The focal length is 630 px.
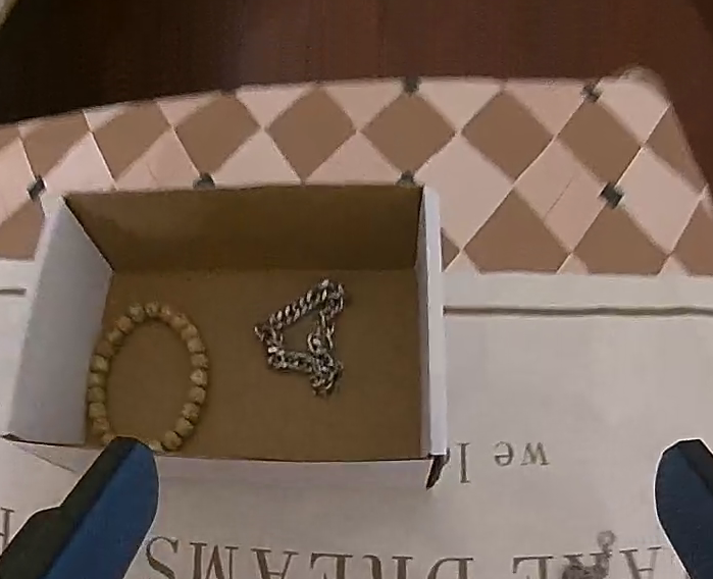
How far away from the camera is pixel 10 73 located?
1102mm

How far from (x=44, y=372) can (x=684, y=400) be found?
312 mm

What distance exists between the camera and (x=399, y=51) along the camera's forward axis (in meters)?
1.058

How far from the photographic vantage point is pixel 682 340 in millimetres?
303

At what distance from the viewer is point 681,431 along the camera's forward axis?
281mm

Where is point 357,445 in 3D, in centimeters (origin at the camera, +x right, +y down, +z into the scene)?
(0.0, 7.3, 29.0)

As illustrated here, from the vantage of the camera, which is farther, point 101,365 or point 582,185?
point 582,185

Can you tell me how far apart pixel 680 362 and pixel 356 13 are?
39.45 inches

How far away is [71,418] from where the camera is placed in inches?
11.17

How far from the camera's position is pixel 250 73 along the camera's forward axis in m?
1.049

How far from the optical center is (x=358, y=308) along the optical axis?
322mm

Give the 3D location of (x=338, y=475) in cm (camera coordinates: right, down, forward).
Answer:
(-0.8, 7.4, 24.3)

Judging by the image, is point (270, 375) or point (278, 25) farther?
point (278, 25)

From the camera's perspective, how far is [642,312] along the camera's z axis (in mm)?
312

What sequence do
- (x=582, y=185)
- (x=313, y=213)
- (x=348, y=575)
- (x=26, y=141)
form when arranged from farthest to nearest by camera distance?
(x=26, y=141)
(x=582, y=185)
(x=313, y=213)
(x=348, y=575)

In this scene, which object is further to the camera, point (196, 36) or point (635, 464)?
point (196, 36)

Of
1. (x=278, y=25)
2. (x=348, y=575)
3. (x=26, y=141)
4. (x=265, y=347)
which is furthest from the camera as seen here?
(x=278, y=25)

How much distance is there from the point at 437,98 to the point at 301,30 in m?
0.811

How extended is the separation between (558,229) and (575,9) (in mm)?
976

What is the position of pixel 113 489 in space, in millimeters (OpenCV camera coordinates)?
(-39, 32, 91)

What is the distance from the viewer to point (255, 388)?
1.002ft

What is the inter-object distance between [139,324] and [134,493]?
0.786ft

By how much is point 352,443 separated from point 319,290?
0.082 meters
